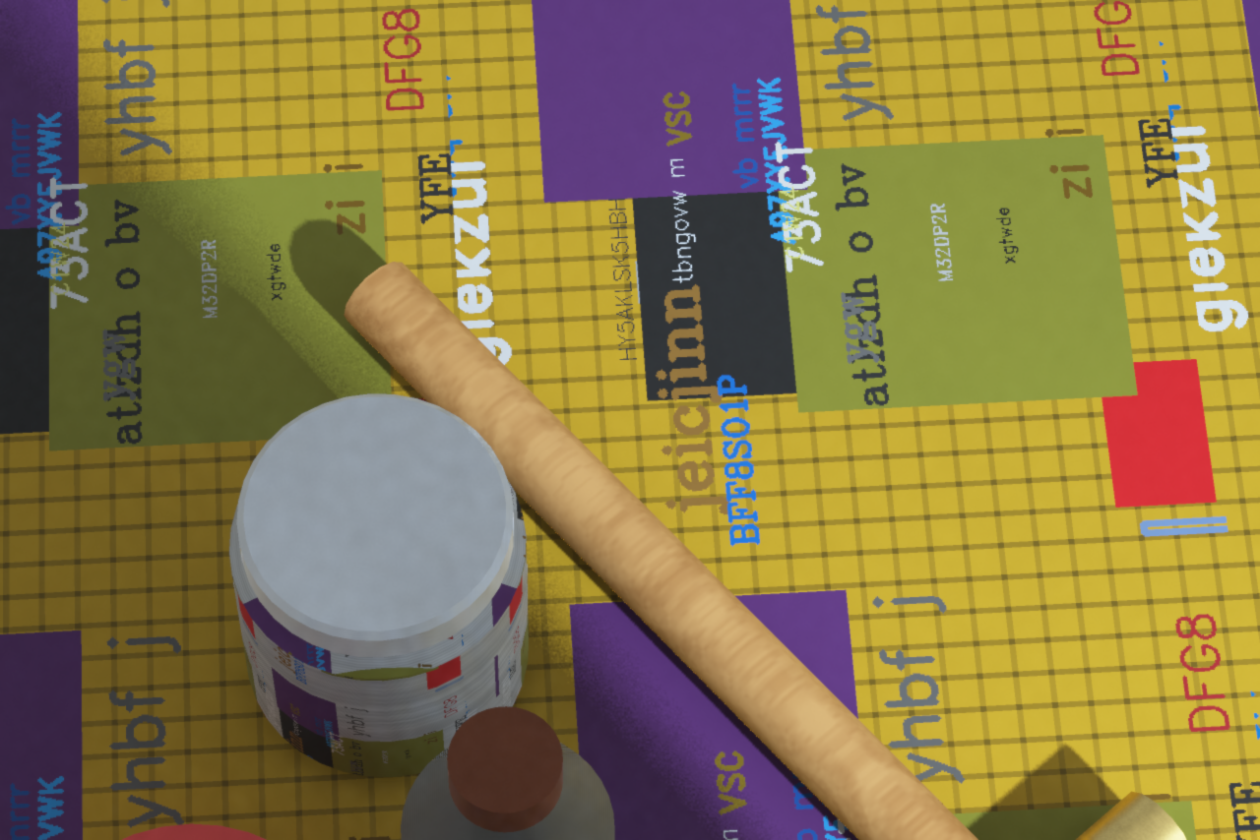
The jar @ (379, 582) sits 1.22 m from the camera.
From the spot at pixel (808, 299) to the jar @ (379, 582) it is 0.22 m.
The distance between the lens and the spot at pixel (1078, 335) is 1.37 m.
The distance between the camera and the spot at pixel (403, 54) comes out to 1.42 m.
